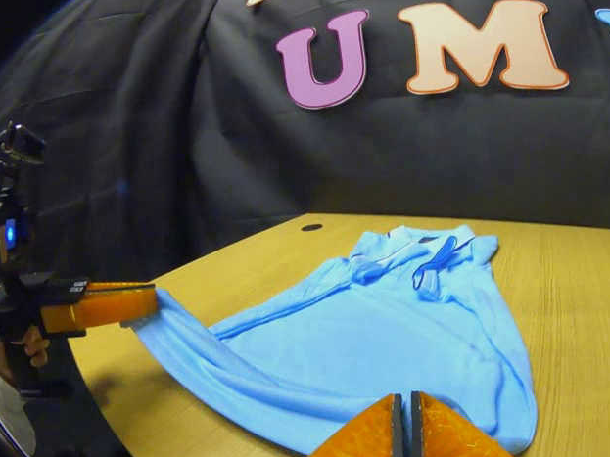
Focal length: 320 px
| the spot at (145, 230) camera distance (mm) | 930 |
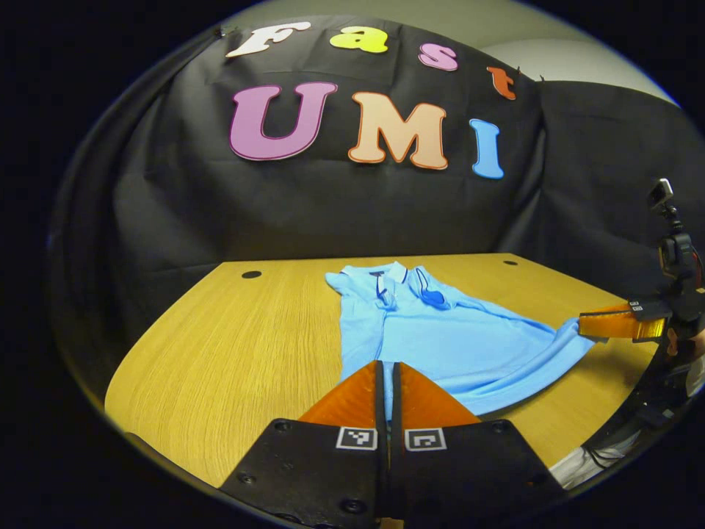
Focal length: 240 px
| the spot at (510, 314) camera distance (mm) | 314 |
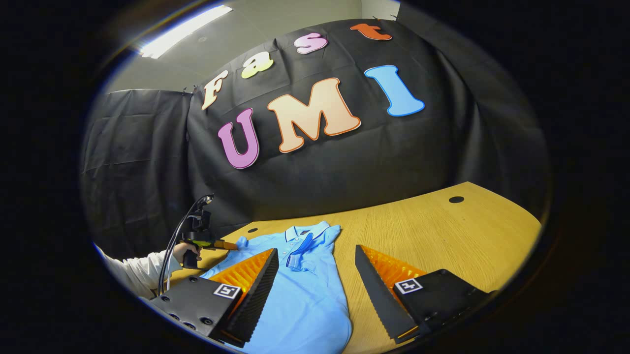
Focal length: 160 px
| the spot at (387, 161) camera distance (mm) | 554 |
